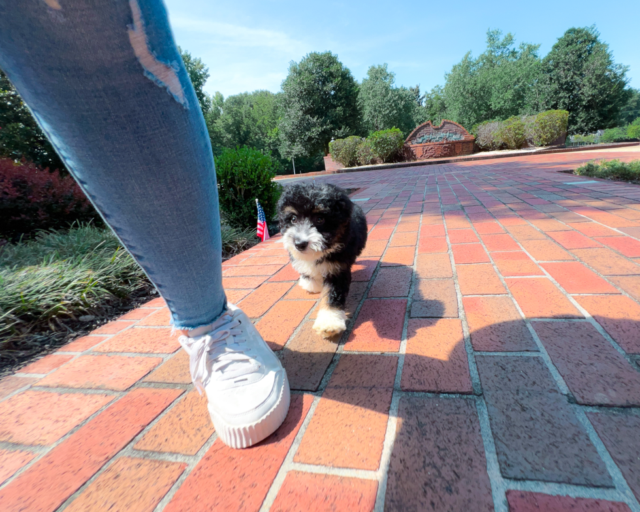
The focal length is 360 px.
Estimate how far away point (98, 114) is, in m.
0.384
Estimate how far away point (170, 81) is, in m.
0.403
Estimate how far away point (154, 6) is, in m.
0.374
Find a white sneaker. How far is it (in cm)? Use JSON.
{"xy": [238, 379], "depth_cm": 52.0}
